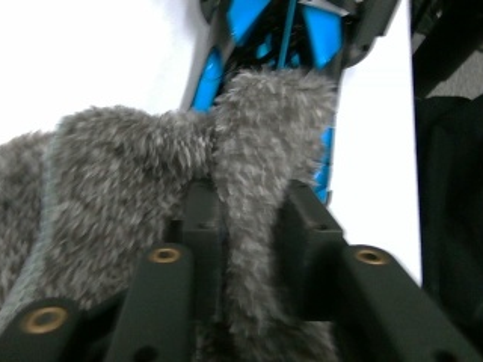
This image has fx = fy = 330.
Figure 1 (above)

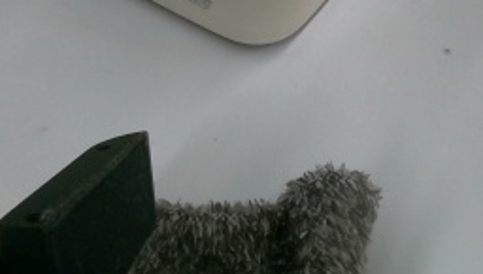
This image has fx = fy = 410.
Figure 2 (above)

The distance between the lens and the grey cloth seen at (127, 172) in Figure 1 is 0.100 m.
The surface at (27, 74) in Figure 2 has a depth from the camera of 0.226 m.
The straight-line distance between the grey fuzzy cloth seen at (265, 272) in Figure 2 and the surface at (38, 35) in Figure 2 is 0.186 m.
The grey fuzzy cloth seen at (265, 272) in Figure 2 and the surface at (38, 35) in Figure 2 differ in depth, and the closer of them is the grey fuzzy cloth seen at (265, 272) in Figure 2.
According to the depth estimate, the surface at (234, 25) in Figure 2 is 0.210 m from the camera.
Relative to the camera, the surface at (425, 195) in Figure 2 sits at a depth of 0.183 m.
